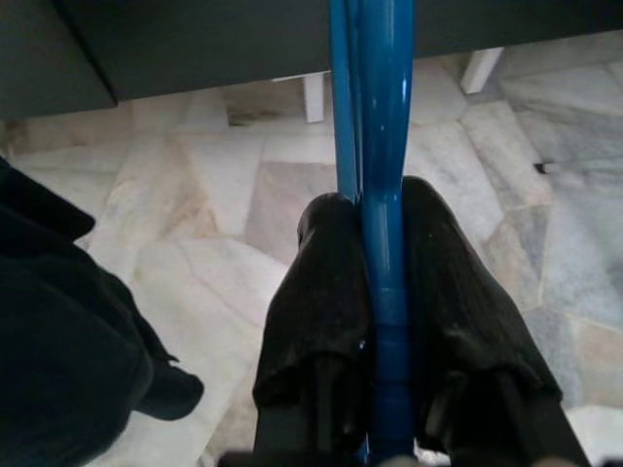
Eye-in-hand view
Is point 177,301 more remote from the camera than point 436,234?
yes
how far away is point 166,168 from the camera in this shot
Tell me briefly.
Depth: 0.879 m.
I want to know how far point 553,323 is from the camera. Tell me briefly.
Close to 0.722 m.
